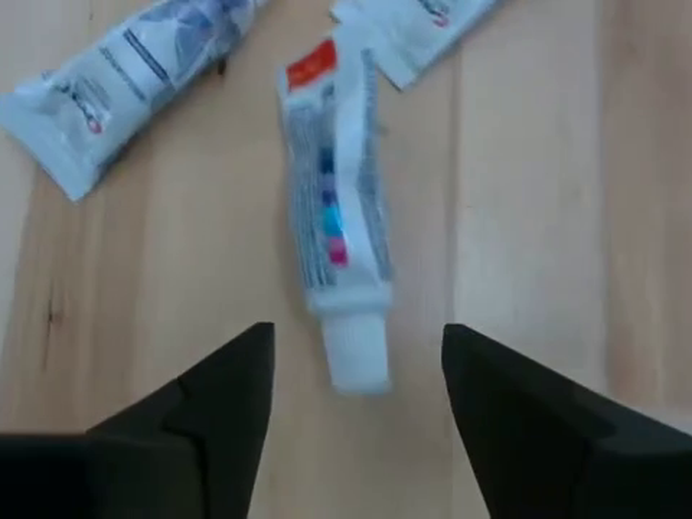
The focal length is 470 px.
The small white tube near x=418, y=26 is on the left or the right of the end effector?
Right.
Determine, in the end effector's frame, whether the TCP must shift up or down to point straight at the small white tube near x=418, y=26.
Up.
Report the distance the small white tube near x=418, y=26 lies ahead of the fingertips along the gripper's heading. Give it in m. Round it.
0.07m.
